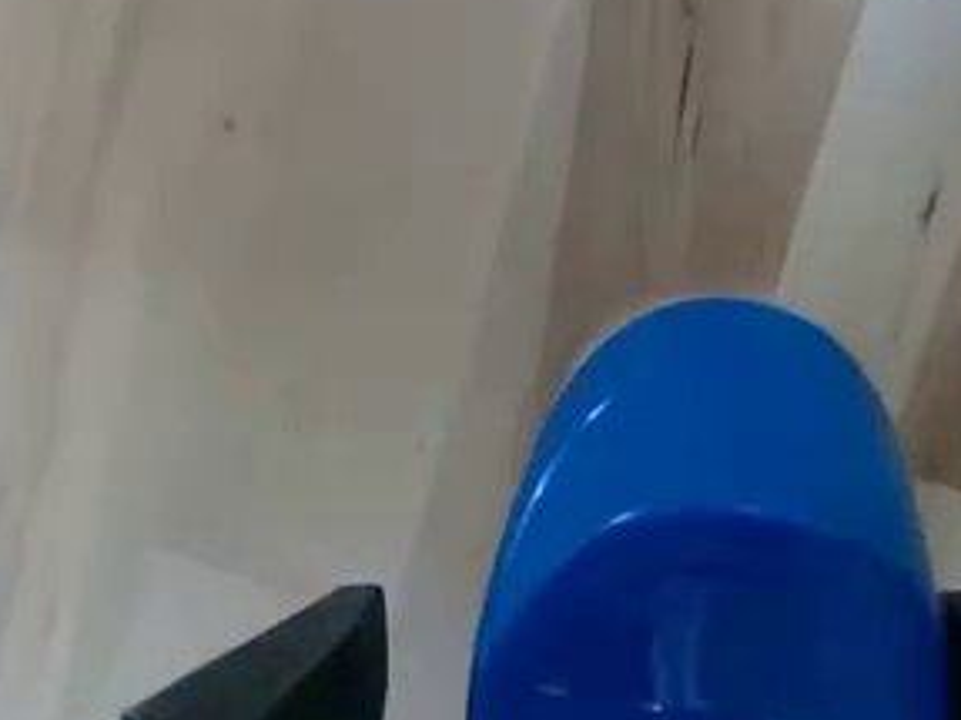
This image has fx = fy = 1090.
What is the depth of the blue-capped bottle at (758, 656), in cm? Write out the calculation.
True size ≈ 3.9 cm
Opposite edges: (473, 656), (945, 656)
Size in the image = 945 - 473 = 472 px
Depth = focal length × true size / size in the image = 1090 × 3.9 / 472 = 9.0 cm
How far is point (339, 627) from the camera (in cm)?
9.3
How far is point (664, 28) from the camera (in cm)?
16.9
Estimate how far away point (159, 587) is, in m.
0.187
